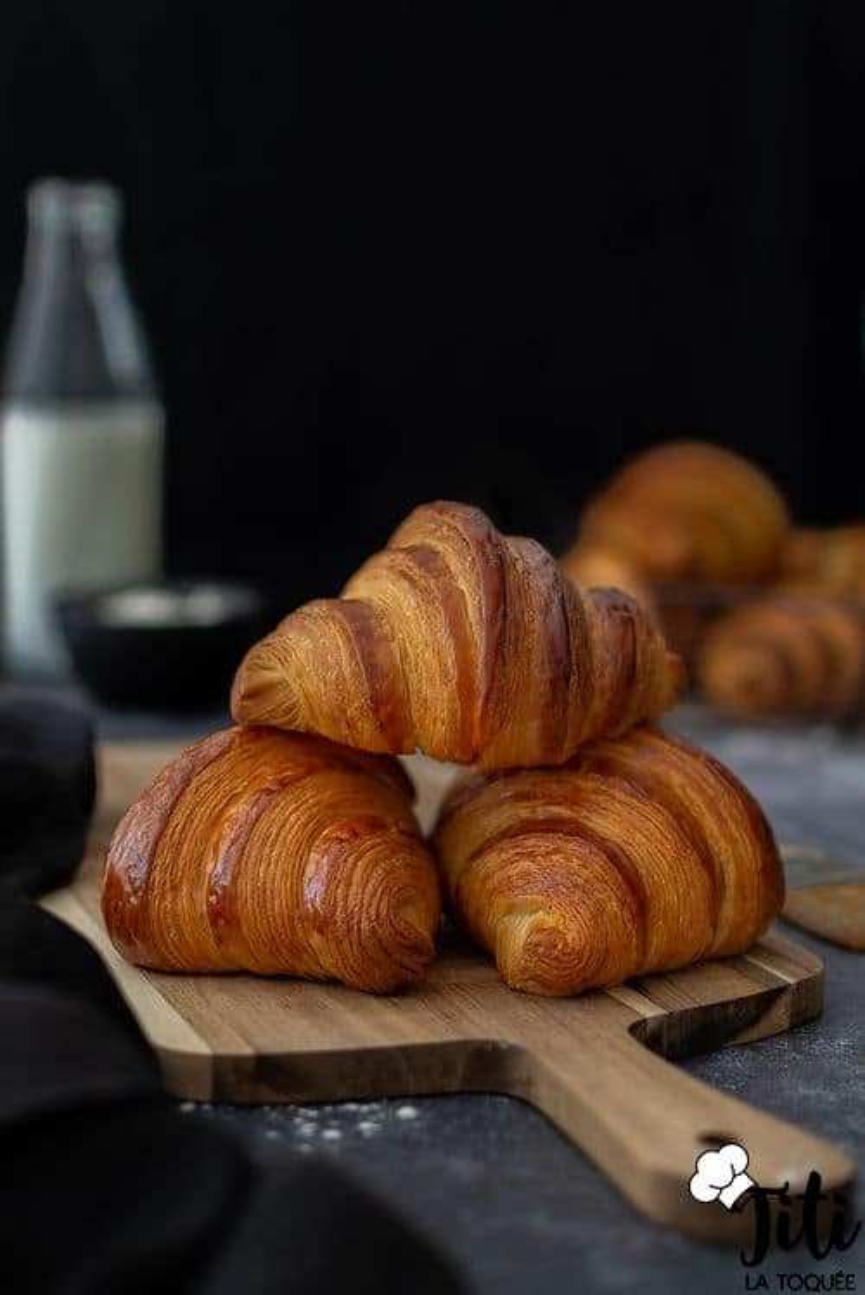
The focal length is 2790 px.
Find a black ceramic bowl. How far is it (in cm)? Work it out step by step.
Location: (163, 642)
Endpoints: (70, 652), (272, 626)
Size in pixels = sqrt((272 - 70)^2 + (652 - 626)^2) = 204 px
True size ≈ 9.6 cm
Depth = focal length * true size / size in pixels = 2790 * 9.6 / 204 = 131.3 cm
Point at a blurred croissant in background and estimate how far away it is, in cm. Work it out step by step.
Location: (689, 516)
Endpoints: (587, 507), (788, 524)
Size in pixels = sqrt((788 - 587)^2 + (524 - 507)^2) = 202 px
True size ≈ 9.5 cm
Depth = focal length * true size / size in pixels = 2790 * 9.5 / 202 = 131.2 cm
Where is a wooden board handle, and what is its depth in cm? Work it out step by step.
Location: (668, 1131)
Endpoints: (530, 1069), (827, 1204)
Size in pixels = sqrt((827 - 530)^2 + (1204 - 1069)^2) = 326 px
True size ≈ 8.2 cm
Depth = focal length * true size / size in pixels = 2790 * 8.2 / 326 = 70.2 cm
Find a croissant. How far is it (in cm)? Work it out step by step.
Location: (461, 652)
Endpoints: (246, 656), (672, 656)
Size in pixels = 672 - 246 = 426 px
True size ≈ 12.3 cm
Depth = focal length * true size / size in pixels = 2790 * 12.3 / 426 = 80.6 cm
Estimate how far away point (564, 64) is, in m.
1.56
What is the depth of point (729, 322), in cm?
162.5
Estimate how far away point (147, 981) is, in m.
0.80
